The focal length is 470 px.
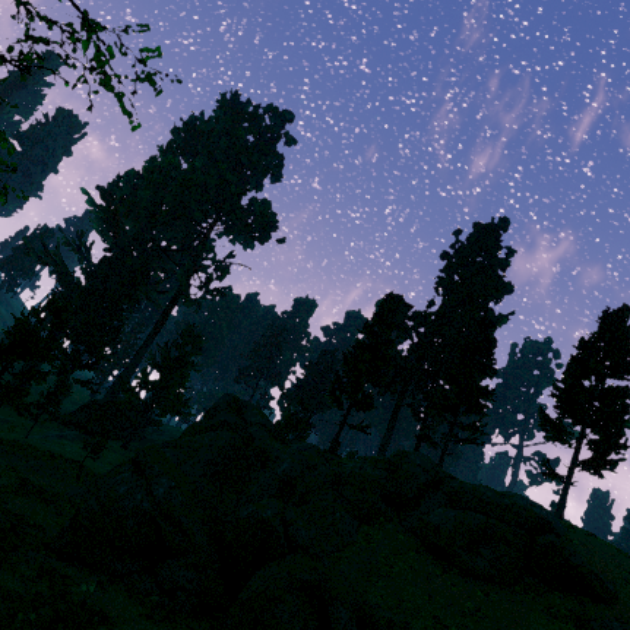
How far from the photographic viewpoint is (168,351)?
54754 millimetres

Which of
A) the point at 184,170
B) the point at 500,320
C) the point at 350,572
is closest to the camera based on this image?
the point at 350,572

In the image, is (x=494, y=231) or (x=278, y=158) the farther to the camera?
(x=278, y=158)

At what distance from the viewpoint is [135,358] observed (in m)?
63.0

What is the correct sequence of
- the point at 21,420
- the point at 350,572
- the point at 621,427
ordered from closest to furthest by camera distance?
the point at 350,572 → the point at 621,427 → the point at 21,420

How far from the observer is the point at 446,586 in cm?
2227

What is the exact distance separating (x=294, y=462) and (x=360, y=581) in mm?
8948

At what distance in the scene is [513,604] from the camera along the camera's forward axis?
21416mm

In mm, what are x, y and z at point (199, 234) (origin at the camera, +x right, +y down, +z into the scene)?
(-19431, -13398, 75277)

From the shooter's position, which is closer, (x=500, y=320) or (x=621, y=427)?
(x=621, y=427)

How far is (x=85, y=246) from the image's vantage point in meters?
71.9

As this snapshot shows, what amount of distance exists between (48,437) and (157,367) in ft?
46.5

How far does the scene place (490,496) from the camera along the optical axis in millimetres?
26322

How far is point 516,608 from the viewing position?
69.6 feet

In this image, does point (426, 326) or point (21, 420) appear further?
point (426, 326)

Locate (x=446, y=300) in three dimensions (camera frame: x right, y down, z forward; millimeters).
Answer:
(15801, -1923, 60491)

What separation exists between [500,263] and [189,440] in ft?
162

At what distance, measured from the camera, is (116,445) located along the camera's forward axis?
169ft

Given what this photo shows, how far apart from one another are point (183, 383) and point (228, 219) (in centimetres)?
2719

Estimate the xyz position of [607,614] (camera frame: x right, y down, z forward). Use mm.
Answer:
(11932, 12431, 21261)

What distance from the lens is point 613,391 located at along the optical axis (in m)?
31.8

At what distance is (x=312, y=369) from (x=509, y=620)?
53065 mm

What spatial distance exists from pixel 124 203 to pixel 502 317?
59.4 meters
